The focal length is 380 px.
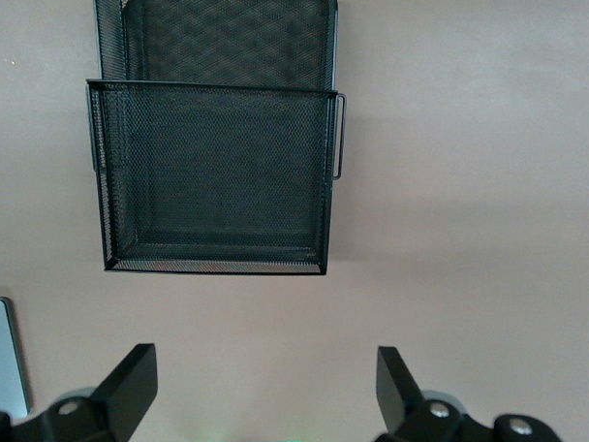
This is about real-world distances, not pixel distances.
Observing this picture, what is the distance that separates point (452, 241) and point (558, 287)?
0.205 m

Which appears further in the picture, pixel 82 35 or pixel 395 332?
pixel 395 332

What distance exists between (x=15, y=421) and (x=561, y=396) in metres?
0.937

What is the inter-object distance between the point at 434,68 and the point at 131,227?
0.460m

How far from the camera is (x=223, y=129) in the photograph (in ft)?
1.394

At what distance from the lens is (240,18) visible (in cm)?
48.8

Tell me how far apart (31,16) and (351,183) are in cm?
47.7

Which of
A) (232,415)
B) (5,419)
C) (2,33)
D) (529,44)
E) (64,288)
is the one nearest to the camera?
(5,419)

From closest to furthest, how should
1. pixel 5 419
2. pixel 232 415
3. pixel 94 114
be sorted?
pixel 5 419 < pixel 94 114 < pixel 232 415

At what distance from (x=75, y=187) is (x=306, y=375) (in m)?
0.465

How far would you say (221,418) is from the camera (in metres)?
0.644

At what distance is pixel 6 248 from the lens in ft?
1.805

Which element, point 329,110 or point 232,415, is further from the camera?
point 232,415

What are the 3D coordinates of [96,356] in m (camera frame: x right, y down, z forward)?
(-0.320, 0.218, 0.602)

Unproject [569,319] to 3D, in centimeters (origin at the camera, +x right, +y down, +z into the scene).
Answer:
(46.4, 16.6, 62.8)

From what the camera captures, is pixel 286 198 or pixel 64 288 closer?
pixel 286 198

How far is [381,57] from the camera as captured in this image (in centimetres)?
51.1

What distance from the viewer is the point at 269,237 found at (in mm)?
522

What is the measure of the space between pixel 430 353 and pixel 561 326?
0.746 ft

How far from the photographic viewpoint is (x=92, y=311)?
0.583 m

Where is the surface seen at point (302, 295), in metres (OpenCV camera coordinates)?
(0.013, 0.117, 0.593)

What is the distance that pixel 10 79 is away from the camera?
0.494 metres

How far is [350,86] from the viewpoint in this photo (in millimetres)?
518
